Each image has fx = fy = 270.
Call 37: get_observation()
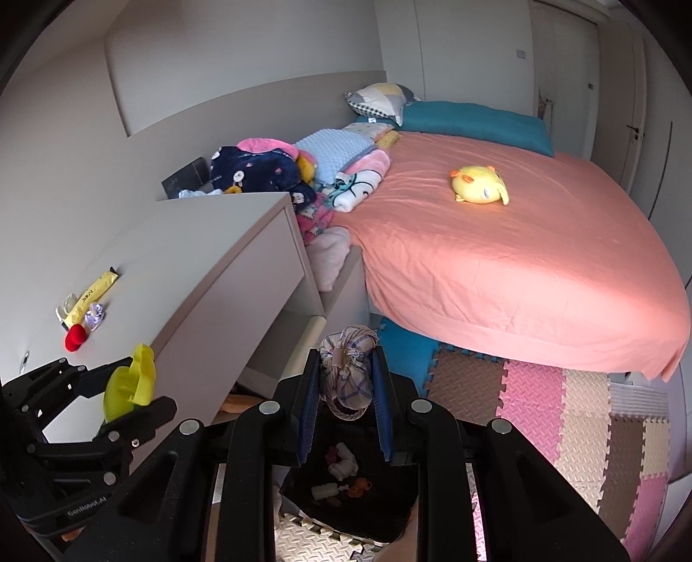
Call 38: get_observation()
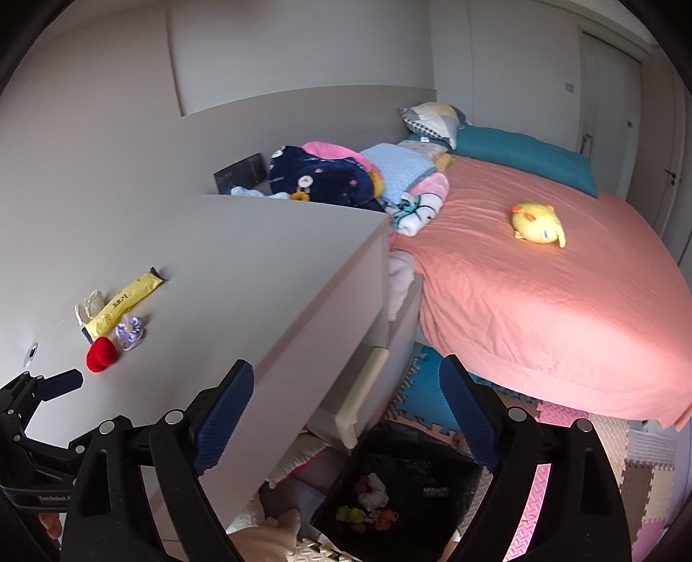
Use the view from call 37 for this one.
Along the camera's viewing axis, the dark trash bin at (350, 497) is 627 mm out.
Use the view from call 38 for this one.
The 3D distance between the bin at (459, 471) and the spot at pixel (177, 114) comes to 1161 mm.
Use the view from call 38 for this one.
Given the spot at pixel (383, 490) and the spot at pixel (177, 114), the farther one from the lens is the spot at pixel (383, 490).
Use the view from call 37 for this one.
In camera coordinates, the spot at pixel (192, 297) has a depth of 280 mm.
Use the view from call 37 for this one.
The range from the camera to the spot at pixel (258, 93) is 813 mm.
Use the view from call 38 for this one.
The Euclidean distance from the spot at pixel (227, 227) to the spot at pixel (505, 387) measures 991 mm.
